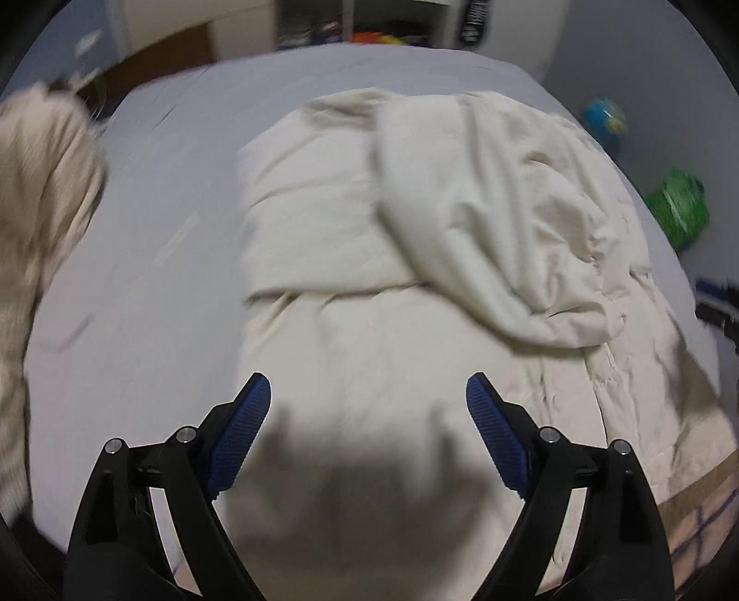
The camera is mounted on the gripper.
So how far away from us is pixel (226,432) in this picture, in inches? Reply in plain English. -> The camera sees pixel (226,432) at a depth of 3 inches.
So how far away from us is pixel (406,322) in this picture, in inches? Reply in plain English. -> The camera sees pixel (406,322) at a depth of 8 inches.
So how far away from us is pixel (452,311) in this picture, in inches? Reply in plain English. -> The camera sees pixel (452,311) at a depth of 8 inches.
